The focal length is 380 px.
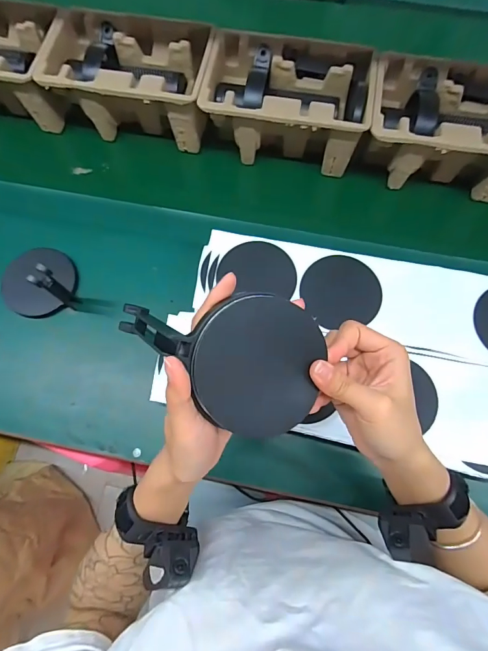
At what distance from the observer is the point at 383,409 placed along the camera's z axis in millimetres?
256

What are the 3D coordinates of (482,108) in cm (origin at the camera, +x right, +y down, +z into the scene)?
(33.1, -30.1, 52.0)

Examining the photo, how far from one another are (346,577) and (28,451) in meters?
1.156

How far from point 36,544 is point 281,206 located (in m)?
0.879

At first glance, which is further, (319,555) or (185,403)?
(319,555)

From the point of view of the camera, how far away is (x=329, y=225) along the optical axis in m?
0.657

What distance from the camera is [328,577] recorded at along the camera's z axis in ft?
0.920

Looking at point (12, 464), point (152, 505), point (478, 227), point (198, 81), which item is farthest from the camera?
point (12, 464)

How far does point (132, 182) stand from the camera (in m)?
0.683

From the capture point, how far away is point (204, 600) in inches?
10.54

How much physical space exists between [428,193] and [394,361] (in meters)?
0.443

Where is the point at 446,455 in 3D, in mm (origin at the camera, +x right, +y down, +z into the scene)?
(253, 162, 470)

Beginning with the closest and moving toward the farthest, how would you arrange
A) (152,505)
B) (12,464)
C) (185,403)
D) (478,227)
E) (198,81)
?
(185,403)
(152,505)
(198,81)
(478,227)
(12,464)

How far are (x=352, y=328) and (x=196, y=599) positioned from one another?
22.6 centimetres

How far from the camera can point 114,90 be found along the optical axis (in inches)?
19.63

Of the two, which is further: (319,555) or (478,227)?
(478,227)

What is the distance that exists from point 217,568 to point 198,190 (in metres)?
0.608

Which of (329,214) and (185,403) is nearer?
(185,403)

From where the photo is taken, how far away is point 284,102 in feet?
1.613

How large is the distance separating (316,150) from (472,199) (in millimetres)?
250

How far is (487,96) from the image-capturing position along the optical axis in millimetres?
518

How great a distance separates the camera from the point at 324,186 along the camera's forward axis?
61.8cm

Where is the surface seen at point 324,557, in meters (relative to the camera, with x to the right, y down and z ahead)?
(0.066, 0.190, 0.307)
